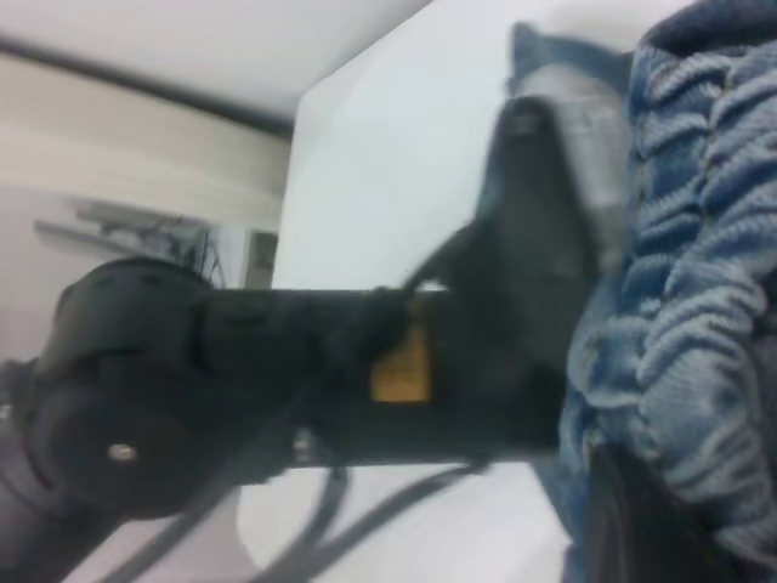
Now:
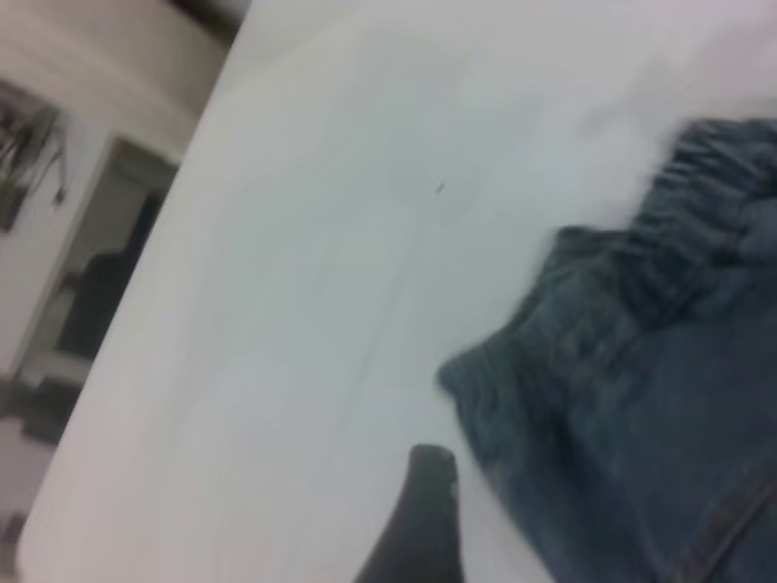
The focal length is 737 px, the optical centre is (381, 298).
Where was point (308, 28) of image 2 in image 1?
[331, 116]
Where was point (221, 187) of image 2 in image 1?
[305, 238]
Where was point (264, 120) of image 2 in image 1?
[319, 185]
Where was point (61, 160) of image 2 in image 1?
[219, 264]
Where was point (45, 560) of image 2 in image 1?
[258, 518]
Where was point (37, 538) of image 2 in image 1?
[250, 509]
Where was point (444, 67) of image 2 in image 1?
[397, 119]
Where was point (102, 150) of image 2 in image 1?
[244, 246]
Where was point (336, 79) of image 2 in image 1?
[350, 145]
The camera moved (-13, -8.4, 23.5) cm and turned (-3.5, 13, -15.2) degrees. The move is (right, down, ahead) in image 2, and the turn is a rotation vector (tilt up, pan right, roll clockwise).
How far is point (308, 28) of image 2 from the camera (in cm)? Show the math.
Match in image 1: (331, 116)
Lens distortion: small
With the camera's turn undone = (331, 116) rotated by (3.5, -13, 15.2) degrees = (216, 31)
Disparity in x = 216 - 308 = -92 px
Pixels from centre = 216 - 381 = -165 px
Depth = (focal length * move right - pixels from centre * move ahead) / disparity = (737 * (-13) - (-165) * 23.5) / (-92) = (-9581 - (-3877.5)) / (-92) = -5703.5 / (-92) = 62.0 cm
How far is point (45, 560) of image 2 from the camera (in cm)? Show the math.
Match in image 1: (258, 518)
Lens distortion: small
With the camera's turn undone = (258, 518) rotated by (3.5, -13, 15.2) degrees = (29, 420)
Disparity in y = 420 - 560 = -140 px
Pixels from centre = 420 - 298 = 122 px
Depth = (focal length * move down - pixels from centre * move ahead) / disparity = (737 * (-8.4) - 122 * 23.5) / (-140) = (-6190.8 - 2867) / (-140) = -9057.8 / (-140) = 64.7 cm
